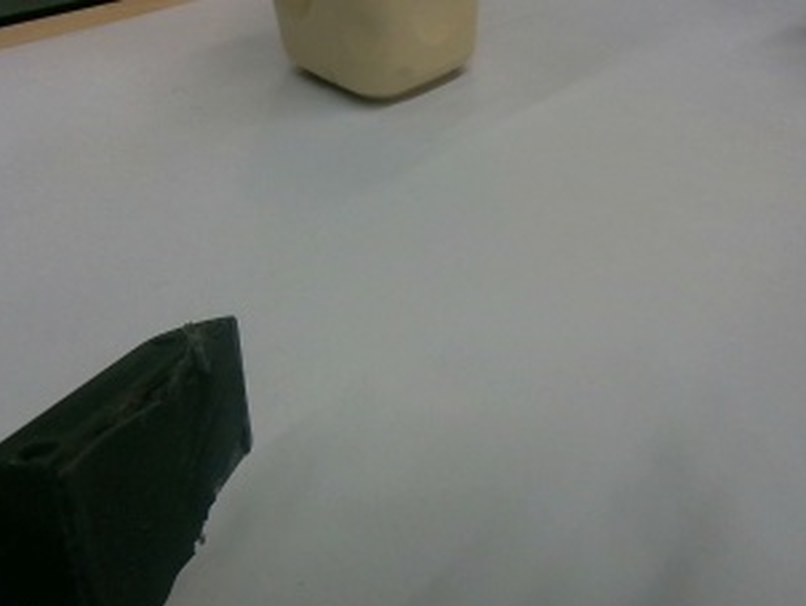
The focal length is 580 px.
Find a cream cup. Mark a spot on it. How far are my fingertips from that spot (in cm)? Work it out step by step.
Where the fingertips would meet: pixel (530, 353), depth ≈ 11.2 cm
Cream cup: pixel (380, 44), depth ≈ 26.0 cm
Ahead = object depth − fingertip depth = 26.0 − 11.2 = 14.8 cm
Right of the fingertips ≈ -5.4 cm
Down from the fingertips ≈ -13.1 cm
Distance = √(ahead² + right² + down²) = √(14.8² + (-5.4)² + (-13.1)²) = 20.5 cm
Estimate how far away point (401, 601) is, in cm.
12.7
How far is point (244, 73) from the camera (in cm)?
30.4
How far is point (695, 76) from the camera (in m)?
0.323
